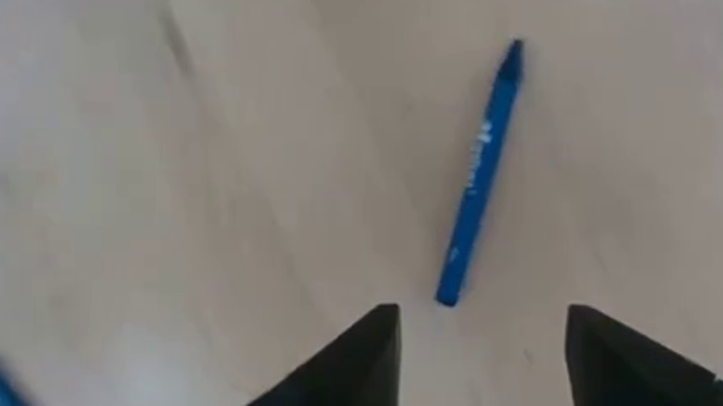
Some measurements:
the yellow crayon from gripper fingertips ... Not in this picture.
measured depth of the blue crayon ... 18.4 cm.
